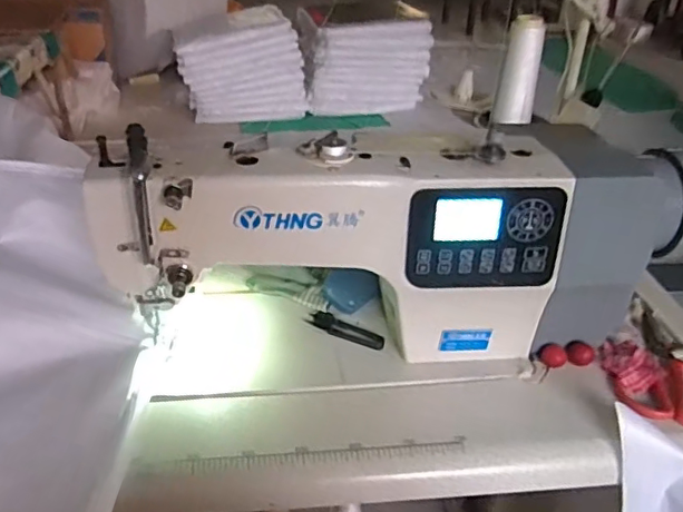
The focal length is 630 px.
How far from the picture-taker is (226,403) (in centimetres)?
63.9

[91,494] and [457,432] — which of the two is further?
[457,432]

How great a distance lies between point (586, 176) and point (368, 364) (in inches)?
11.52

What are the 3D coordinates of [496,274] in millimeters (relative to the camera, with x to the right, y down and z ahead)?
(152, 18, 631)

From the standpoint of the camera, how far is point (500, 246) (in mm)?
620

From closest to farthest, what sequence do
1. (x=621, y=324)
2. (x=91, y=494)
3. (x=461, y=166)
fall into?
(x=91, y=494), (x=461, y=166), (x=621, y=324)

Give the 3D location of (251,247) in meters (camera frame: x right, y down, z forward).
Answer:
(-0.088, -0.008, 0.605)

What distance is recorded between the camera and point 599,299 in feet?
2.259

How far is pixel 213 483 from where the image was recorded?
1.865 feet

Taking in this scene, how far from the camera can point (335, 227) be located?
0.599 metres

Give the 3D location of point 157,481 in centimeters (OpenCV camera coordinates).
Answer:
(-16.7, 20.4, 55.6)

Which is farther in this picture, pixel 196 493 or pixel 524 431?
pixel 524 431

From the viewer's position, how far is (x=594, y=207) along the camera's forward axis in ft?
2.067

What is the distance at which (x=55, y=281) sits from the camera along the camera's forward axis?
2.270ft

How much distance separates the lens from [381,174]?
1.946 ft

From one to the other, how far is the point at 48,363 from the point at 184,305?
6.96 inches

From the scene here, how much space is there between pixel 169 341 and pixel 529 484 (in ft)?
1.333

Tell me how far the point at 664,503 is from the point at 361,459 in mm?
301

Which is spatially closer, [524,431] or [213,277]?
[524,431]

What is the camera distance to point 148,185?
1.822 feet

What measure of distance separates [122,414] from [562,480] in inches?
16.85

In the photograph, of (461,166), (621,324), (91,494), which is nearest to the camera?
(91,494)

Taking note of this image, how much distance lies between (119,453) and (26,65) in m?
2.264
